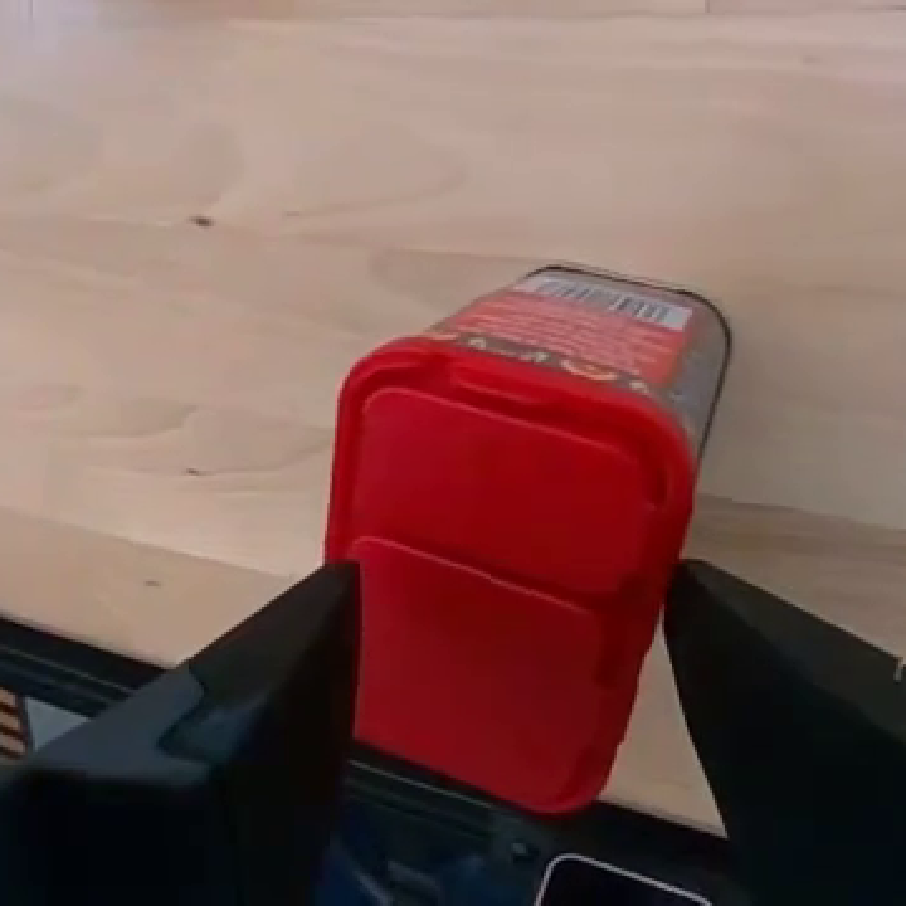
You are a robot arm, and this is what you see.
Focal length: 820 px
How far is the red box near (512, 554) from me, looking through this camera? Round it.
=> 0.11 meters.
